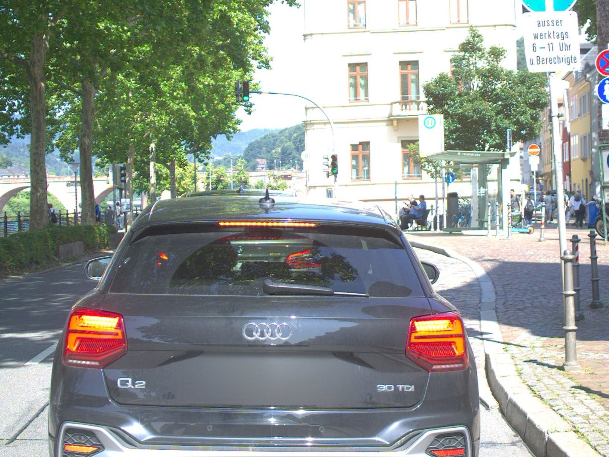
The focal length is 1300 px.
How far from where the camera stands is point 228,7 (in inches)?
1458

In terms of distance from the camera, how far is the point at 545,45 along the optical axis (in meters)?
11.0

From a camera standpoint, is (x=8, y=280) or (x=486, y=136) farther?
(x=486, y=136)

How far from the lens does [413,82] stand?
6881 centimetres

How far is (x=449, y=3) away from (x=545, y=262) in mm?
46431

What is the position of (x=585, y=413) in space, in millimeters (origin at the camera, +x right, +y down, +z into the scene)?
(1708, 1120, 7970)

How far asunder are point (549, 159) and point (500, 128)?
1001 inches

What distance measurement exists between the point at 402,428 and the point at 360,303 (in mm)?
501

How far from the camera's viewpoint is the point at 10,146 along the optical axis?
52219 mm

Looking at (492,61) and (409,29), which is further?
(409,29)

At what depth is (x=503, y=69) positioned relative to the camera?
42.7m

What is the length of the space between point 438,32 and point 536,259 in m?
45.3

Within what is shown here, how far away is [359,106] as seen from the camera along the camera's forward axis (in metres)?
68.9

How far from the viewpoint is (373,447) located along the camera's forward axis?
15.9ft

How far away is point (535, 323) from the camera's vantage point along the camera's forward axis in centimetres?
1414

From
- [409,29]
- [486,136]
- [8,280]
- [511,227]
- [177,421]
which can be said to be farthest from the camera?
[409,29]

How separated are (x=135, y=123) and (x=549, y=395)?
64.0 metres

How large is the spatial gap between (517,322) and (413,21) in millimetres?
55919

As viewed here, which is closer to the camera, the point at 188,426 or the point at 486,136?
the point at 188,426

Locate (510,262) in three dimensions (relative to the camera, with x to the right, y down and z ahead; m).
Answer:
(3.80, 0.63, 24.08)

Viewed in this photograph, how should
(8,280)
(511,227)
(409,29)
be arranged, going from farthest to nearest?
(409,29) > (511,227) > (8,280)

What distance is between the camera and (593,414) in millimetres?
7979

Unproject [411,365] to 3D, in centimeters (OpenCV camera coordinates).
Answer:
(40, 51, 494)
